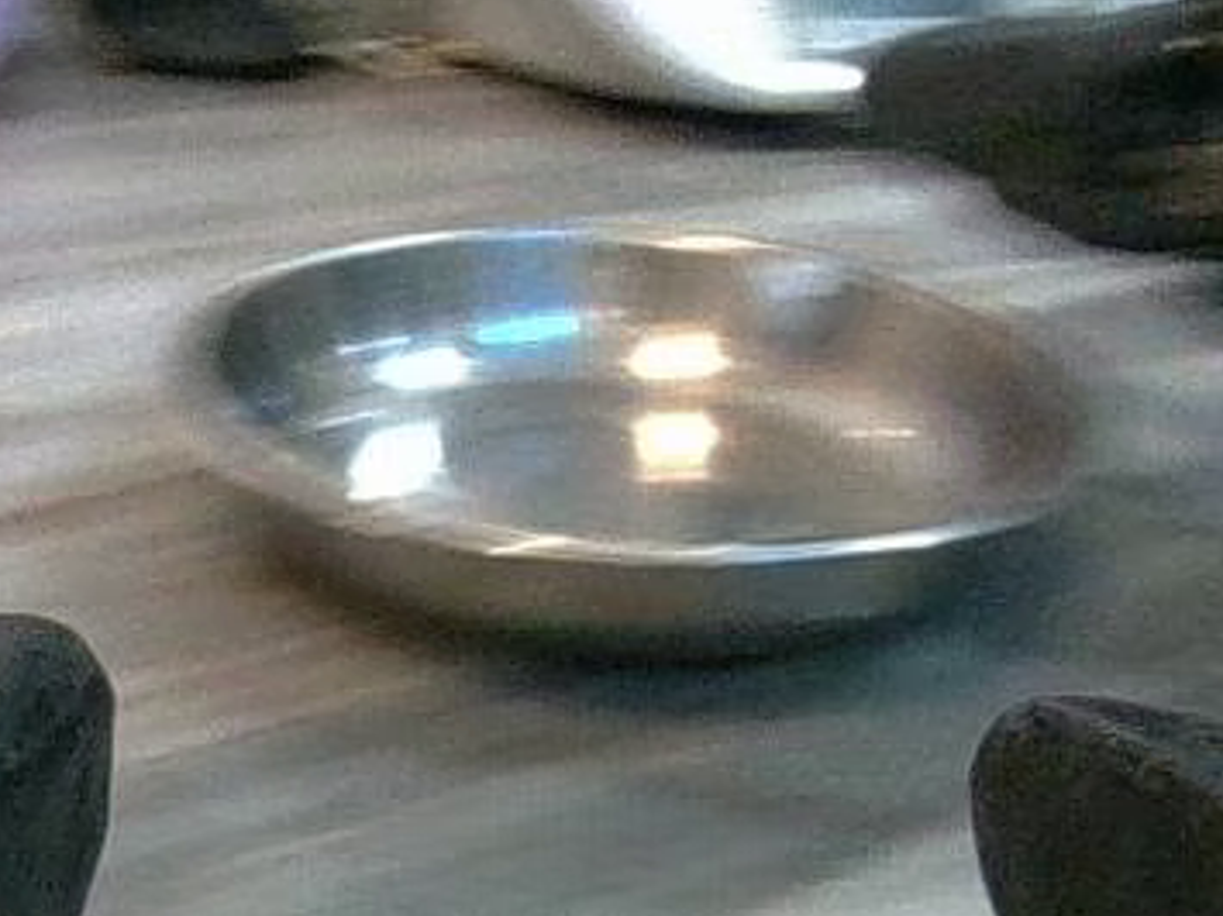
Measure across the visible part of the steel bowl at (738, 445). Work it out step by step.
Actual size ~ 14.0 cm
Endpoints: (196, 428), (1077, 456)
Apparent size = sqrt((1077 - 196)**2 + (456 - 428)**2) = 881 px
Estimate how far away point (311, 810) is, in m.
0.168
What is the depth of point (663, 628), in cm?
19.2
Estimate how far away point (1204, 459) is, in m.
0.268
